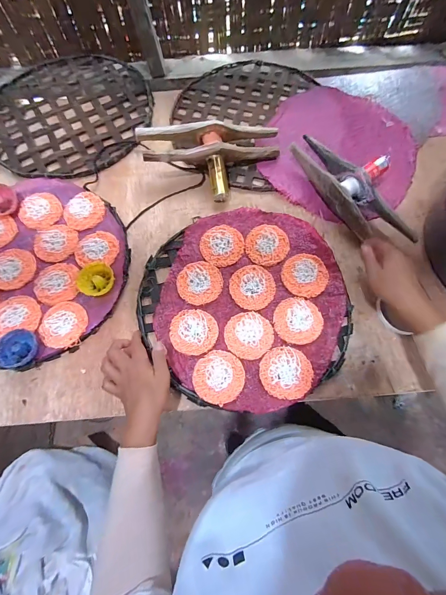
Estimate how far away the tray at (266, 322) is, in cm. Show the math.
Edge pixels: (136, 311), (352, 311)
Real span ≈ 37.3 cm
Span in pixels = 352 − 136 = 216 px
Focal length ≈ 290 px
Depth = focal length × real span / span in pixels = 290 × 37.3 / 216 = 50.1 cm
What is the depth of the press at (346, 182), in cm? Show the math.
Edge pixels: (291, 147), (418, 240)
Real span ≈ 29.8 cm
Span in pixels = √((418 − 291)² + (240 − 147)²) = 157 px
Depth = focal length × real span / span in pixels = 290 × 29.8 / 157 = 55.0 cm
